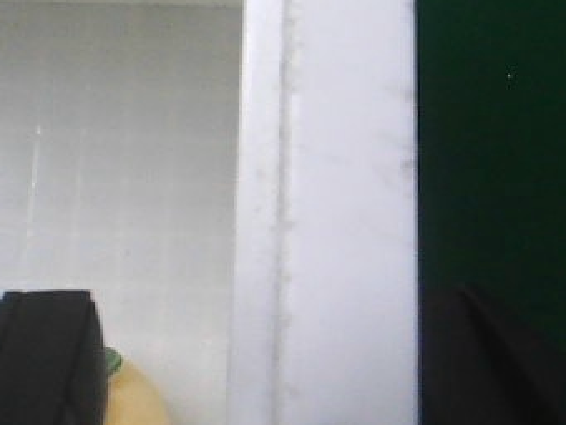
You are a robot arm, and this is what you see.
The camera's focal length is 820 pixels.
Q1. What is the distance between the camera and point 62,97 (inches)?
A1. Approximately 12.0 inches.

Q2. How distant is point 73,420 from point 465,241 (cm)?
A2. Looks like 28.1 centimeters.

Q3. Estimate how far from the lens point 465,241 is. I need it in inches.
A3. Depth: 14.1 inches.

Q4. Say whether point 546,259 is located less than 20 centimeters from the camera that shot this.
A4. no

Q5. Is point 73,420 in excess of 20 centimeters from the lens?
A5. no

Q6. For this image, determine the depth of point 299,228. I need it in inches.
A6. It's roughly 3.7 inches from the lens.

